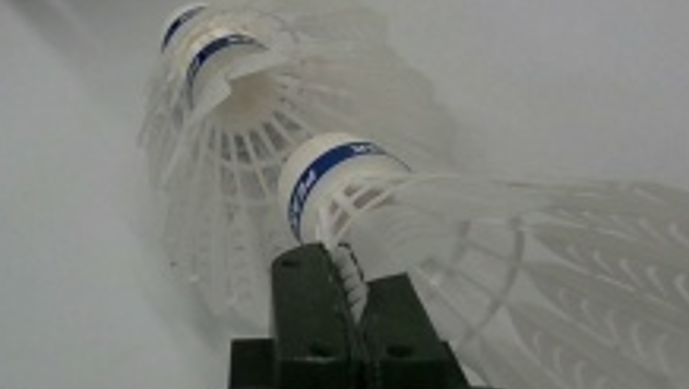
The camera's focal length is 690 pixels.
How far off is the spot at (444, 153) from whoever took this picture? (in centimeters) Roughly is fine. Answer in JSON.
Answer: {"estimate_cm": 19}
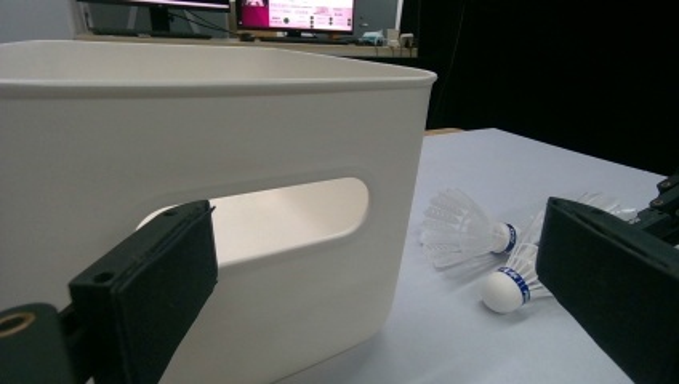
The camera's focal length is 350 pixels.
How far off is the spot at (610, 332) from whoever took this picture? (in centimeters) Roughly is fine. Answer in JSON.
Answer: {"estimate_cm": 7}
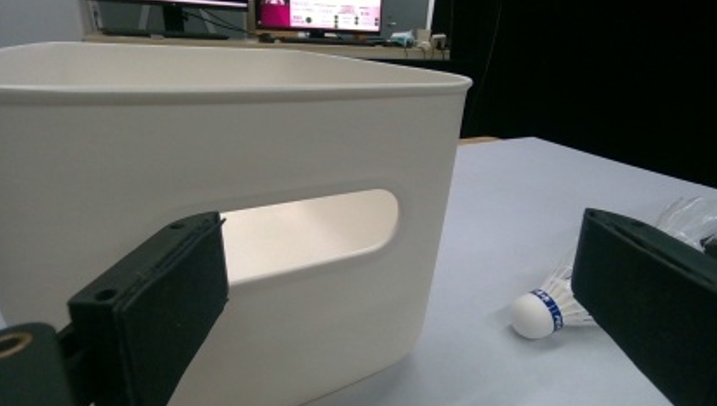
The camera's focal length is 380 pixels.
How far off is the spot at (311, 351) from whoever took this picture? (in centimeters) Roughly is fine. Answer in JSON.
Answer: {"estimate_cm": 16}
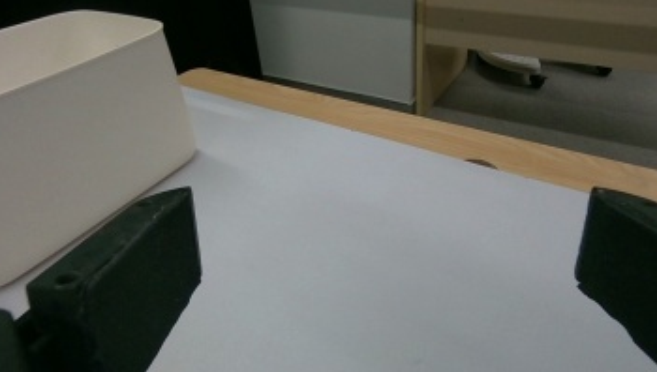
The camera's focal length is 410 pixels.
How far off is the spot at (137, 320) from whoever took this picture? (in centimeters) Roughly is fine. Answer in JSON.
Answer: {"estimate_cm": 7}
